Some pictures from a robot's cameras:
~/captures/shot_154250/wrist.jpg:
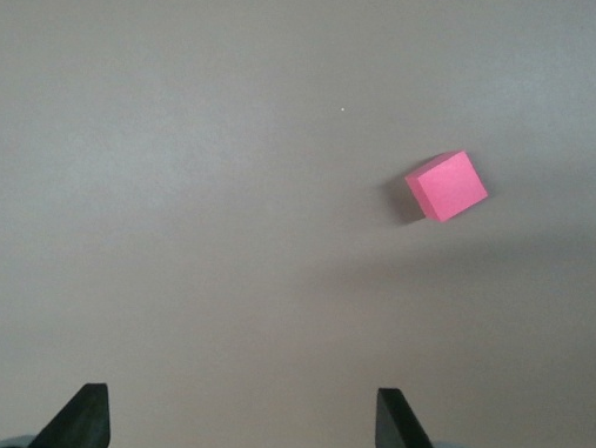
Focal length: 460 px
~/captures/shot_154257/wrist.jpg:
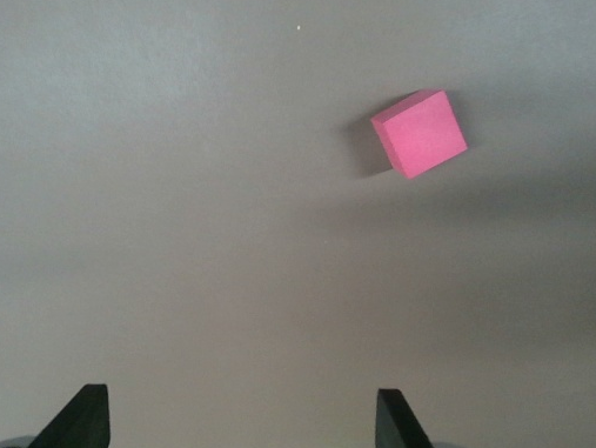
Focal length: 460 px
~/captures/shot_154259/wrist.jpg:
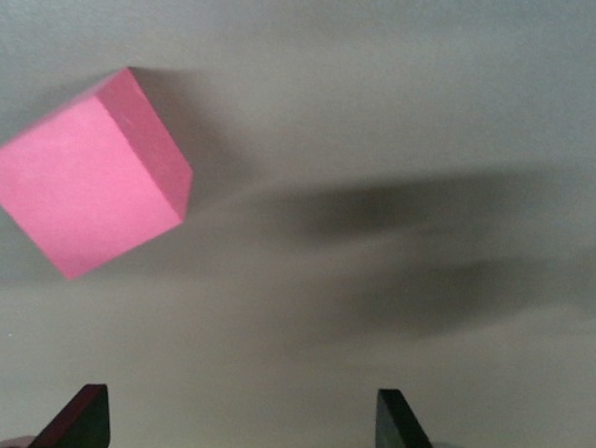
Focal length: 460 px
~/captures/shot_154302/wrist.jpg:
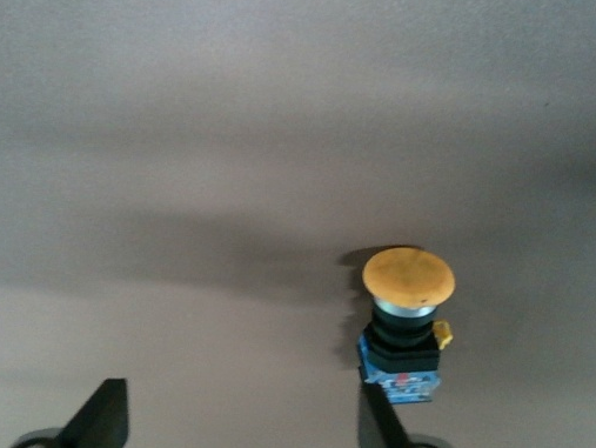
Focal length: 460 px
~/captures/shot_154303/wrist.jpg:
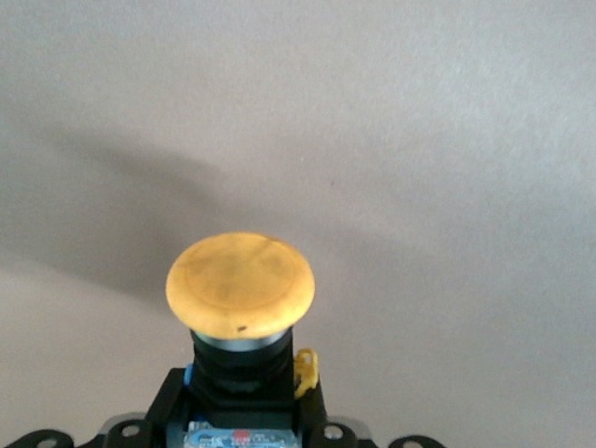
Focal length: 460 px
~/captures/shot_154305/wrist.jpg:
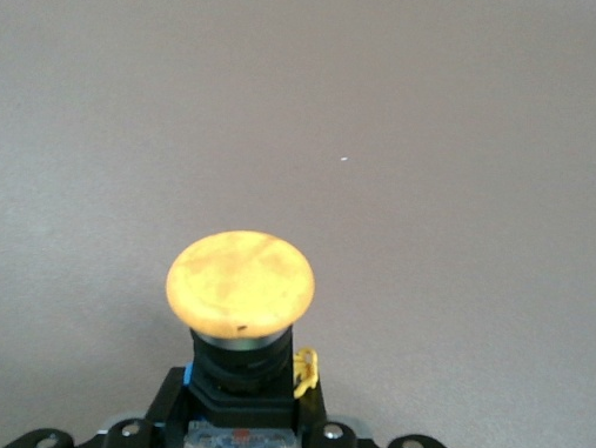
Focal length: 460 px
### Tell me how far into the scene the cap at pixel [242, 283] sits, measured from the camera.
11.5 centimeters

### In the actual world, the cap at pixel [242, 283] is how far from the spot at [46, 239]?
17.0 centimeters

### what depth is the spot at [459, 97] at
28.8 centimeters

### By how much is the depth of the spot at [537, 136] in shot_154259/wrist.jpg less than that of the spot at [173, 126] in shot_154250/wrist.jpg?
32.1 centimeters

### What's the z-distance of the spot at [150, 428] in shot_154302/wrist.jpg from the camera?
27.2 centimeters

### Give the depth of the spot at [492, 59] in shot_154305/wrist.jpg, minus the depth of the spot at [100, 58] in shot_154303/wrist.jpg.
11.6 centimeters

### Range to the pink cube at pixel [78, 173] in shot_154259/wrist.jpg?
17.0 centimeters

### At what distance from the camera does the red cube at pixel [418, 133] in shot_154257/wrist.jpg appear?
42.2 centimeters

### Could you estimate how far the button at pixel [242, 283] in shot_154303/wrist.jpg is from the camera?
11.4 centimeters

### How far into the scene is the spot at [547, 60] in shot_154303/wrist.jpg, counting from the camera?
19.7 centimeters

